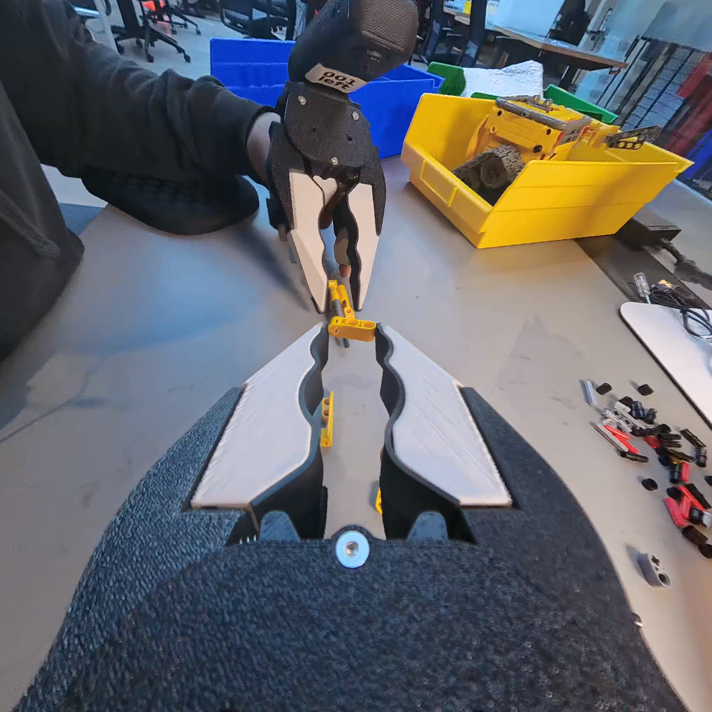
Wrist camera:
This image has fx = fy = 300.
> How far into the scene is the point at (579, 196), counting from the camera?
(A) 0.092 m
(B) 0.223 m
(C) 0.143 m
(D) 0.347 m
(D)
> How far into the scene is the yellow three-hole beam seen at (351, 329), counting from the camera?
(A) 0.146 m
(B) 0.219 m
(A)
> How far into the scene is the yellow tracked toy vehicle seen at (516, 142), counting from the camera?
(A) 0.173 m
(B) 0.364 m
(B)
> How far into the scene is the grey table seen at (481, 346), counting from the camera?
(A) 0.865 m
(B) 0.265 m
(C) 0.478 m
(B)
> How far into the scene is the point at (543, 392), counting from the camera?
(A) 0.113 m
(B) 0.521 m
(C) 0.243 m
(C)
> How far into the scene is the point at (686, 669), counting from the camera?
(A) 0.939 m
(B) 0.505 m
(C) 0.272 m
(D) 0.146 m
(D)
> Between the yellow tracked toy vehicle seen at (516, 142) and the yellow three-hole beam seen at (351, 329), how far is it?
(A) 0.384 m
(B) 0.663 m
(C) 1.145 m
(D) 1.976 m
(A)
